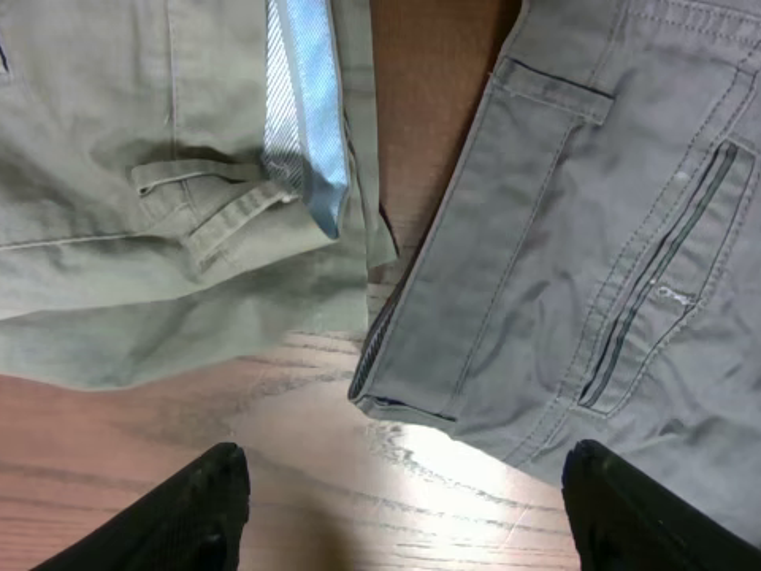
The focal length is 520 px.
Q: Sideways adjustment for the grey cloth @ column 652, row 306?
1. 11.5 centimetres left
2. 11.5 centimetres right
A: 2
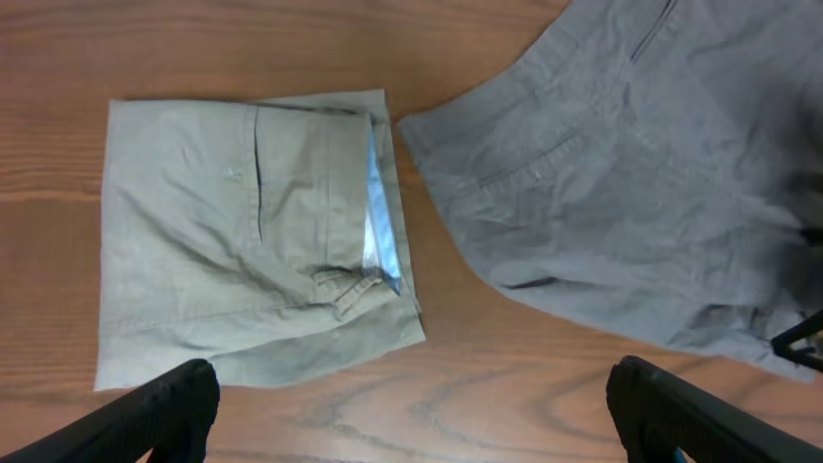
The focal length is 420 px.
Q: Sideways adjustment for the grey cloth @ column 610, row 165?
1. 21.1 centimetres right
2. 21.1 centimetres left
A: 1
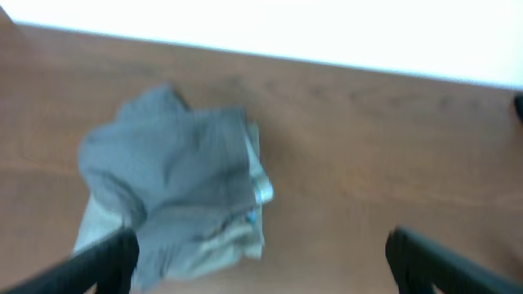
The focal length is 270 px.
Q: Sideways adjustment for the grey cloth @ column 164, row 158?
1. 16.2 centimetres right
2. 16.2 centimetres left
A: 2
